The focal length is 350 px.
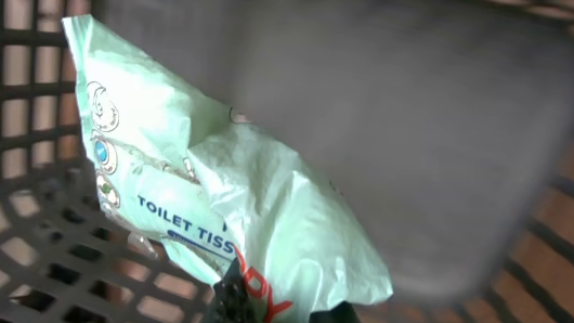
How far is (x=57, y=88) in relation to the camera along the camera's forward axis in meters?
0.25

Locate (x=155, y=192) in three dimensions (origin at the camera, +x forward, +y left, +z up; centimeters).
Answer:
(9.0, 3.4, -0.8)

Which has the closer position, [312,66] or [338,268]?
[338,268]

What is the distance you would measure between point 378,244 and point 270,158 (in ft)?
0.74

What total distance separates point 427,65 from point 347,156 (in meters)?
0.09

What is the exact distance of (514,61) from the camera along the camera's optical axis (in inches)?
9.09

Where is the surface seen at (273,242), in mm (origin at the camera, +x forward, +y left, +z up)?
(73, 3, -17)

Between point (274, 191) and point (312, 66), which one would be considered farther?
point (312, 66)

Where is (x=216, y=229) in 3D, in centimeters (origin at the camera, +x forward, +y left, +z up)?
(8.6, 1.7, -1.6)

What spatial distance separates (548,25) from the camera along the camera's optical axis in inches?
8.61

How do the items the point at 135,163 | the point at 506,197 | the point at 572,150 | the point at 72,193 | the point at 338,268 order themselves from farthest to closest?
1. the point at 72,193
2. the point at 506,197
3. the point at 572,150
4. the point at 135,163
5. the point at 338,268

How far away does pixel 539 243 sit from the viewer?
0.779 feet

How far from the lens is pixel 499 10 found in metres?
0.22

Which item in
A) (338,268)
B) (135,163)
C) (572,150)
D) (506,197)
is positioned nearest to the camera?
(338,268)

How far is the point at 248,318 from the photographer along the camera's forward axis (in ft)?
0.24

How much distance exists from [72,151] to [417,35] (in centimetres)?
27.7

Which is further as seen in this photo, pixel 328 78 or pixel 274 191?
pixel 328 78

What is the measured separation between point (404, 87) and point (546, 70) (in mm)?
90

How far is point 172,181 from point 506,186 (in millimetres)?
251

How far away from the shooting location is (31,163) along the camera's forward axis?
0.813 ft

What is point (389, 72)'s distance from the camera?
0.812 ft

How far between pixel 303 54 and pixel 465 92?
0.381 feet

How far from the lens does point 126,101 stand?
0.09m
